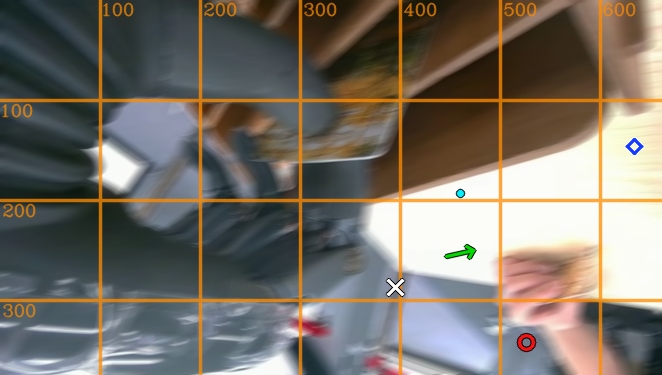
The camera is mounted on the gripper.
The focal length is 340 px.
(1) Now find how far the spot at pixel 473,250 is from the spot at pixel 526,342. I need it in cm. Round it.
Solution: The spot at pixel 473,250 lies at a distance from the spot at pixel 526,342 of about 340 cm.
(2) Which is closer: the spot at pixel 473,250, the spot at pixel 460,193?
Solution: In this photo, of the spot at pixel 473,250 and the spot at pixel 460,193, the one closer to the camera is the spot at pixel 460,193.
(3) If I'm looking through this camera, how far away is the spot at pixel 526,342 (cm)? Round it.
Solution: The picture puts the spot at pixel 526,342 at a depth of 314 cm.
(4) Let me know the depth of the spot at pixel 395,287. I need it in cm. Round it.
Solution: From the viewpoint of this photo, the spot at pixel 395,287 is 215 cm away.
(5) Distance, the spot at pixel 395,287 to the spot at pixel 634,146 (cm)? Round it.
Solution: A straight line from the spot at pixel 395,287 to the spot at pixel 634,146 would be 202 cm long.
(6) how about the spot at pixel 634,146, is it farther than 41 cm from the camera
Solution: No.
